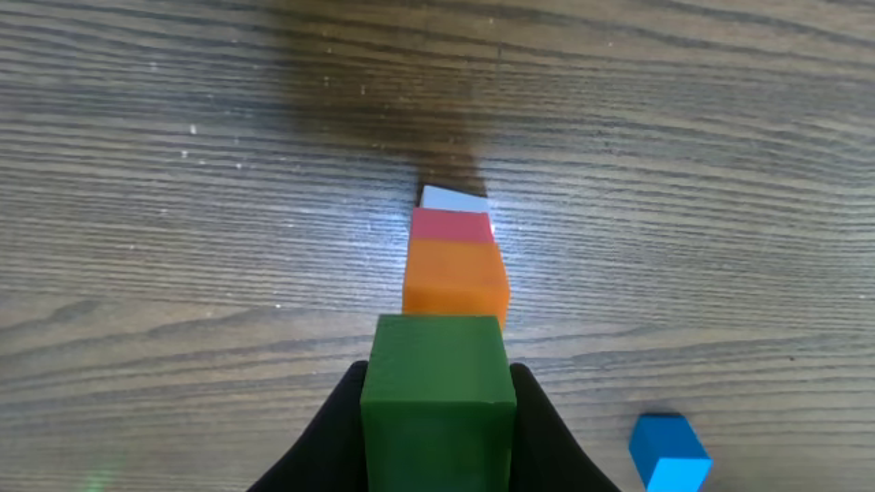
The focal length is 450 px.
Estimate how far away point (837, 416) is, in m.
0.235
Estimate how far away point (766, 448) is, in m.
0.246
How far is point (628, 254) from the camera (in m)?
0.189
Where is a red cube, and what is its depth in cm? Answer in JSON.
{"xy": [454, 227], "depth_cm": 13.7}
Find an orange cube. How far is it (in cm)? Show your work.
Location: (455, 279)
Edge pixels: (406, 273), (509, 287)
Size in the image = sqrt((509 - 406)^2 + (287 - 273)^2) = 104 px
Actual size: about 2.6 cm
Depth = focal length * actual size / size in the image = 450 * 2.6 / 104 = 11.2 cm
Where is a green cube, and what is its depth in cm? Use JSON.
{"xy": [438, 397], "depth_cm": 7.8}
